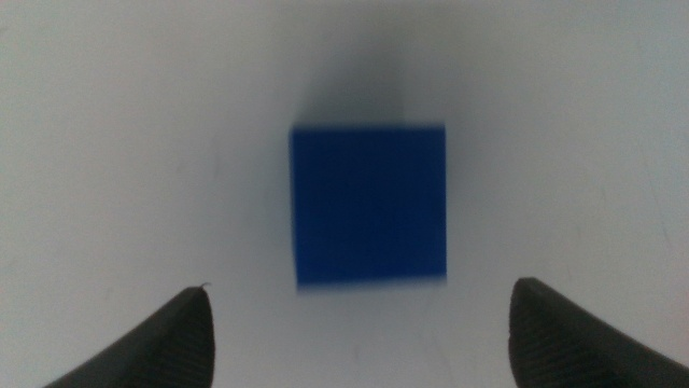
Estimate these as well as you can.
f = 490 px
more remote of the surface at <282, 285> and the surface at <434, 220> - The surface at <282, 285>
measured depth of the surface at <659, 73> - 22.3 cm
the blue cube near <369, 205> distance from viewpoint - 16.0 cm
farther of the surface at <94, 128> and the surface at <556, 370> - The surface at <94, 128>
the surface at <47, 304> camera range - 19.2 cm
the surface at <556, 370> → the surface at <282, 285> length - 12.9 cm
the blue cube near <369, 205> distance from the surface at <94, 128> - 11.2 cm
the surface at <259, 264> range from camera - 20.4 cm
